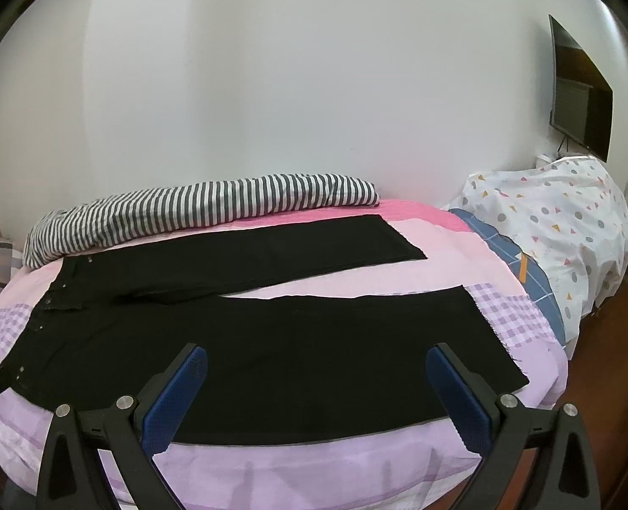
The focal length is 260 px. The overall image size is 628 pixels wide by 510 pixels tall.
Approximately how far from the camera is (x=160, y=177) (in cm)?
57.8

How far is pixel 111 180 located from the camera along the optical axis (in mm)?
538

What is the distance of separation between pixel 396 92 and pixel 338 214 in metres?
0.388

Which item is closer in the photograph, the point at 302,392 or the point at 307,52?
the point at 302,392

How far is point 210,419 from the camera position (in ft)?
0.660

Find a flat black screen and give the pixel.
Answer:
(581, 97)

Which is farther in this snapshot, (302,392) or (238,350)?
(238,350)

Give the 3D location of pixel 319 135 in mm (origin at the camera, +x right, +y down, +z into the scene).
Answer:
(14, -307, 614)

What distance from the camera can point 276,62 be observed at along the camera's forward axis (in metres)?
0.492

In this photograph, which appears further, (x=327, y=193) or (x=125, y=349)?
(x=327, y=193)

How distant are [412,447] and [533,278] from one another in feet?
1.670

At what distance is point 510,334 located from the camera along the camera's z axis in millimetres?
280

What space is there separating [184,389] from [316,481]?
161 millimetres

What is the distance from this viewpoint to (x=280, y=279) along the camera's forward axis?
15.18 inches

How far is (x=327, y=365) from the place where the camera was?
258 mm

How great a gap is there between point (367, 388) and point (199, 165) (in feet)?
2.032

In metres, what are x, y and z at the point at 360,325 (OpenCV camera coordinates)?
(0.057, 0.086, 0.307)

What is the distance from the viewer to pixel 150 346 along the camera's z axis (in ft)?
0.872
